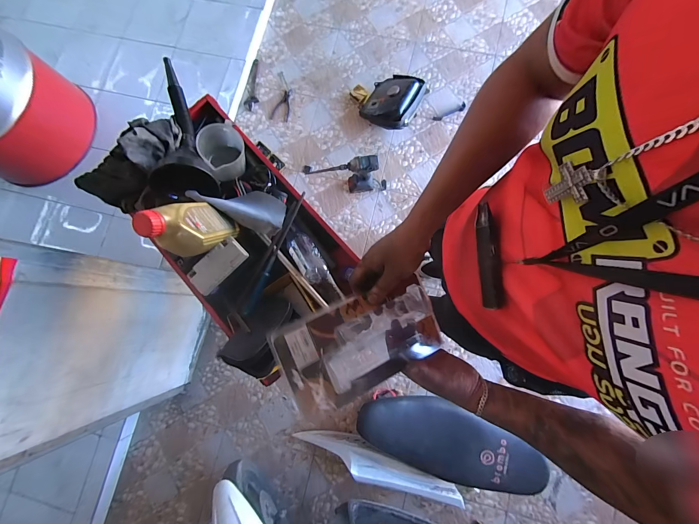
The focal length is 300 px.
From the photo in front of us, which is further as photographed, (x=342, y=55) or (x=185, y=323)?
(x=342, y=55)

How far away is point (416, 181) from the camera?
1434 millimetres

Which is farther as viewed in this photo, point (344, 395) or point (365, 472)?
point (365, 472)

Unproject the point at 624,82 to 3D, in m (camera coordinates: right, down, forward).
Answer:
(0.169, -0.110, 0.187)

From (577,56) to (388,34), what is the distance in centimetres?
169.4

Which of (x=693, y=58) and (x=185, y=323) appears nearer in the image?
(x=693, y=58)

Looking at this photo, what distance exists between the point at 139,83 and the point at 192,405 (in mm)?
1577

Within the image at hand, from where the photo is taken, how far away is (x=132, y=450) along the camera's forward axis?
4.249ft

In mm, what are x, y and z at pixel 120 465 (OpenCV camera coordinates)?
(-950, 842, 1264)

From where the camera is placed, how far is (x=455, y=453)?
3.686 ft

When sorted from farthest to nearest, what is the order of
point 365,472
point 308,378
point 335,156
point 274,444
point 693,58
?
point 335,156 → point 274,444 → point 365,472 → point 308,378 → point 693,58

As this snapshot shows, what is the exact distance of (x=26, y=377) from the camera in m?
0.66

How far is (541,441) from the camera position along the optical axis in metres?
0.37

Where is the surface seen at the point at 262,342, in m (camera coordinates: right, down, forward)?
(-0.161, 0.149, 0.564)

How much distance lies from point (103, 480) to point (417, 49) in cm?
243.1

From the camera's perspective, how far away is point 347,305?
1.425ft

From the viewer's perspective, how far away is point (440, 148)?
1.44 m

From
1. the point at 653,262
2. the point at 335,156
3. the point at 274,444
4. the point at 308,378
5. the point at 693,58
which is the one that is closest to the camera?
the point at 693,58

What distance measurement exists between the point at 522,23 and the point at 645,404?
6.497 ft

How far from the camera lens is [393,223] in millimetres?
1398

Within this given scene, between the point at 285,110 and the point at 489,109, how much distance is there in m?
1.40

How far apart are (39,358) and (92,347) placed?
13.3 centimetres

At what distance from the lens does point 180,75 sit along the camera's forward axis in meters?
1.54
